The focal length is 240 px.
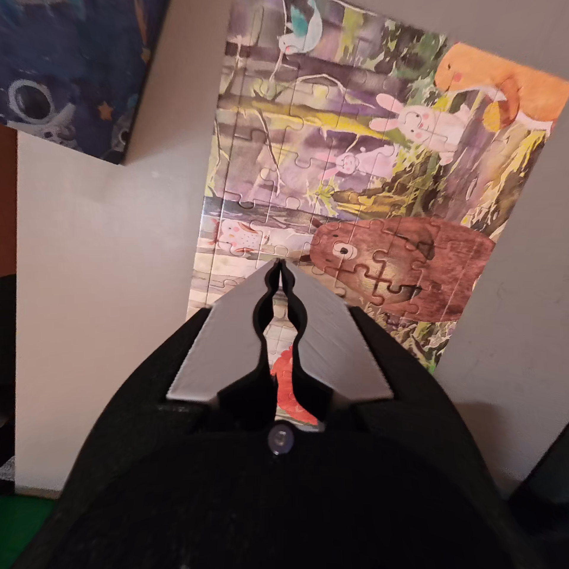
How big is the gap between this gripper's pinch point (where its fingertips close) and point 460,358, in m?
0.18

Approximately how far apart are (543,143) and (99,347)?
0.36m

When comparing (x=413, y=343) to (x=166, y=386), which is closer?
(x=166, y=386)

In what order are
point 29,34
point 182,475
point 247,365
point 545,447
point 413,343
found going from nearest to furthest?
point 182,475 → point 247,365 → point 29,34 → point 413,343 → point 545,447

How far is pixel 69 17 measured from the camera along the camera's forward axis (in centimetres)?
10.0

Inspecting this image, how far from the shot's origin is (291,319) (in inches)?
4.33

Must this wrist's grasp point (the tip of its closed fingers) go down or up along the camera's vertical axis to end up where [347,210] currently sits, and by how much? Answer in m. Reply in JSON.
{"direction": "up", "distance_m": 0.038}

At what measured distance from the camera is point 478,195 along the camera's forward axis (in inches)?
6.70

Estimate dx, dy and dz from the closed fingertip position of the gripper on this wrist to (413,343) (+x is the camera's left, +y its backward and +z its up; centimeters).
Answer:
(-10.9, -5.0, -6.5)

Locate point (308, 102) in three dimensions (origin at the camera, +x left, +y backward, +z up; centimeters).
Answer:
(-1.5, -15.0, 11.5)

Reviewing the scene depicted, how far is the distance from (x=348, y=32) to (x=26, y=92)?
166 mm

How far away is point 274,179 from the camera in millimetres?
162

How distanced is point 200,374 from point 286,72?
0.17 metres

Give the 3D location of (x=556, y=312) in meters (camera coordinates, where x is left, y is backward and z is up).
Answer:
(-0.228, -0.200, -0.024)

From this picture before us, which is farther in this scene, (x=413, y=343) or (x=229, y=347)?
(x=413, y=343)

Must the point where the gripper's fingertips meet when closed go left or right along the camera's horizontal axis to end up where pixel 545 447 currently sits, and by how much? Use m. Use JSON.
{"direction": "right", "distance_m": 0.265}

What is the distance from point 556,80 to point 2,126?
1.145 feet

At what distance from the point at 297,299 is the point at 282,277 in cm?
2.7

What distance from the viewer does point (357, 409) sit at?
6.1 centimetres

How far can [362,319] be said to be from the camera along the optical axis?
3.52 inches

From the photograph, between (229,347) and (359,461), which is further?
(229,347)

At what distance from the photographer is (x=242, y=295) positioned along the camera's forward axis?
0.10 meters

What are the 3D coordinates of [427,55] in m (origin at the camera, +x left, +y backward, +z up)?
(-0.087, -0.146, 0.140)

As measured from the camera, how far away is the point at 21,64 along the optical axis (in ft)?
0.31

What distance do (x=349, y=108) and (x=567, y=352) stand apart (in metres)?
0.28

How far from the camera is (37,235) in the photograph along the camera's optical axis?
16.6 cm

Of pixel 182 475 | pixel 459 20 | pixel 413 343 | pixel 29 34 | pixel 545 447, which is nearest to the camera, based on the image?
pixel 182 475
